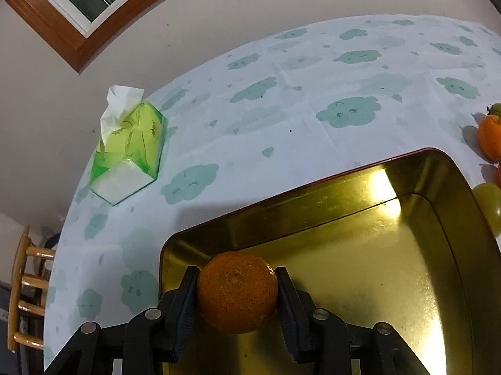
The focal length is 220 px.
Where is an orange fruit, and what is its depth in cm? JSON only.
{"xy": [237, 285], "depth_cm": 9.1}
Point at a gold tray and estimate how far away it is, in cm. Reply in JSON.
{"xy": [393, 241], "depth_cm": 11.1}
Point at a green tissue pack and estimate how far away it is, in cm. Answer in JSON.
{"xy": [127, 153], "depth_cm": 22.8}
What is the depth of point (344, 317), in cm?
10.7
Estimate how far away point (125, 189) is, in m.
0.260
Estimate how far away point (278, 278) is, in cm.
10.2
